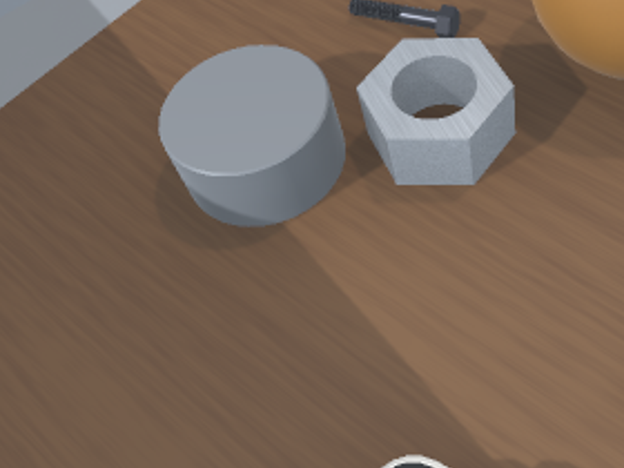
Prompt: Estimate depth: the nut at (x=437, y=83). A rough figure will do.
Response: 25 centimetres.

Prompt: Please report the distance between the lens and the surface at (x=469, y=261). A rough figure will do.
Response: 22 centimetres.

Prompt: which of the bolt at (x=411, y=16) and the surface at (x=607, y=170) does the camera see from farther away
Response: The bolt at (x=411, y=16).

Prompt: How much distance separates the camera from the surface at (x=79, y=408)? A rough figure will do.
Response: 22 centimetres.

